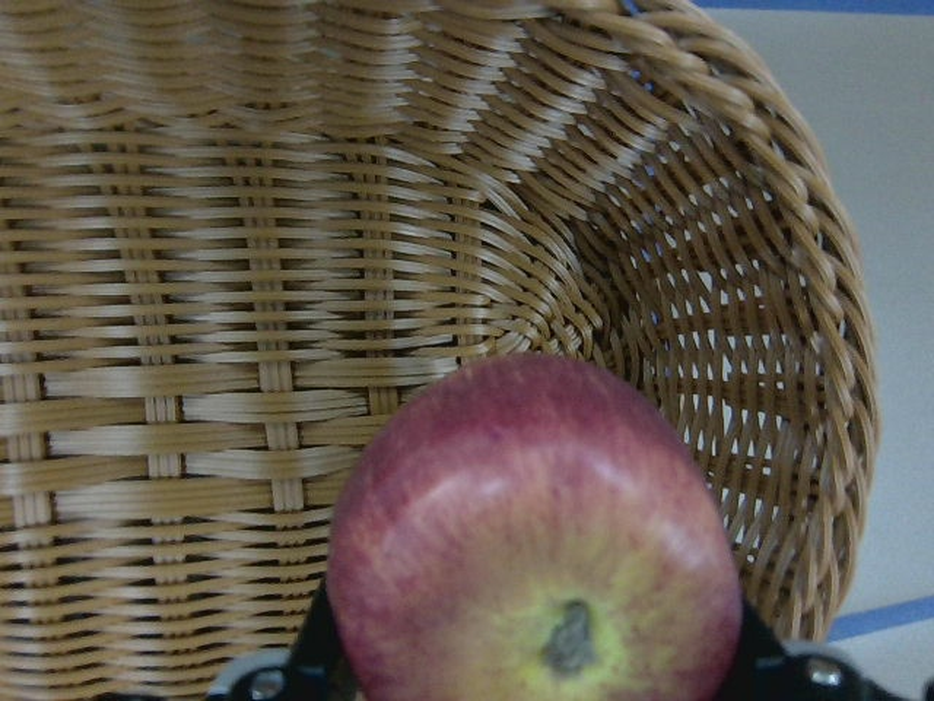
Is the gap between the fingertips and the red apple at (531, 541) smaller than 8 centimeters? yes
